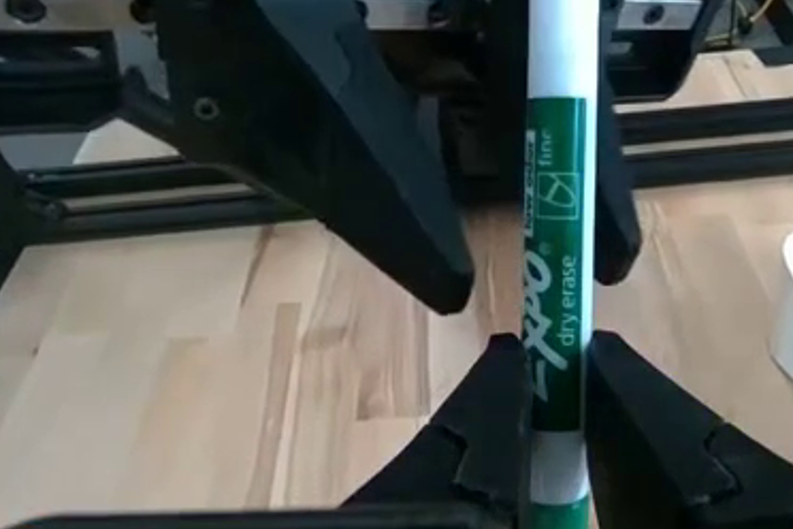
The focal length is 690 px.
What's the real length of the green label, longest dimension, in inches? Leave out the unit. -> 1.8
What depth does the camera see the green label at, in inches? Leave out the unit. -> 3.7
